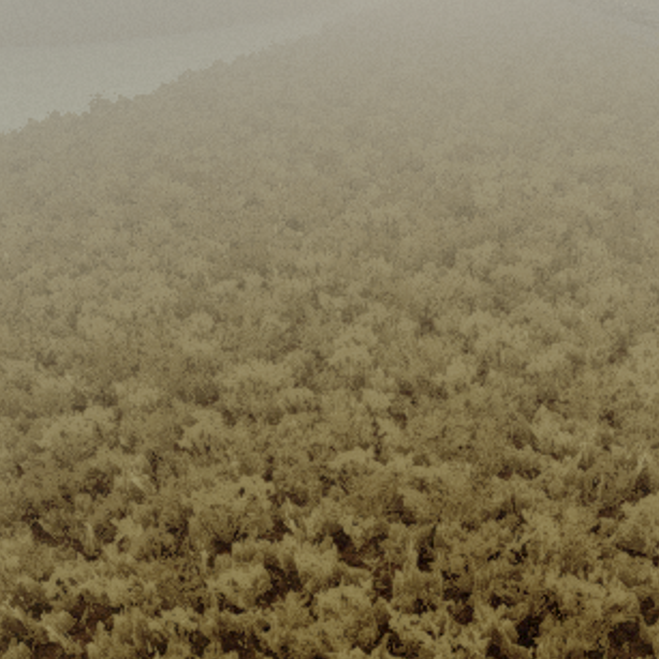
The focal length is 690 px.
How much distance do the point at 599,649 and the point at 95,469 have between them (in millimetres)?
5792

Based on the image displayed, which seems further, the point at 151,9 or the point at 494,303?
the point at 151,9

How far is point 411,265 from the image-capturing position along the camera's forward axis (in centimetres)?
1203

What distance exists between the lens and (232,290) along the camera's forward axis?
1237 cm

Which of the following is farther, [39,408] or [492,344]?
[39,408]

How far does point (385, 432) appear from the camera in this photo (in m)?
8.21

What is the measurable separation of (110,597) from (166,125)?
19.1 meters

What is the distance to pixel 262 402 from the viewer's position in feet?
28.3

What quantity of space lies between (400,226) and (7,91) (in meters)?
30.4

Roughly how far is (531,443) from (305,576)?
10.1 feet

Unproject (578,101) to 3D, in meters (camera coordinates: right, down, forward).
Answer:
(7.59, -6.75, 21.04)

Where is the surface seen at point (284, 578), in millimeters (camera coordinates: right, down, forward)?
(-416, 2367, 6339)

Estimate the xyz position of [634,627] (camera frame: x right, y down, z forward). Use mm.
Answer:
(2573, 2518, 5239)

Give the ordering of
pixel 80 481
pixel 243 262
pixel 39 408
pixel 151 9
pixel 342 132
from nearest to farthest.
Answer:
pixel 80 481
pixel 39 408
pixel 243 262
pixel 342 132
pixel 151 9

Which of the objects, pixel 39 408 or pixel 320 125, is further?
pixel 320 125

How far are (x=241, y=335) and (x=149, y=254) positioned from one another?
3.90 m

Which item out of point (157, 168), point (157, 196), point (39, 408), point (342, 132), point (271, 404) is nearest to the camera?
point (271, 404)

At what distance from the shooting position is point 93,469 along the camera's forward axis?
8002mm

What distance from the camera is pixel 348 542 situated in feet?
21.8

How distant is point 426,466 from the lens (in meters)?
7.00
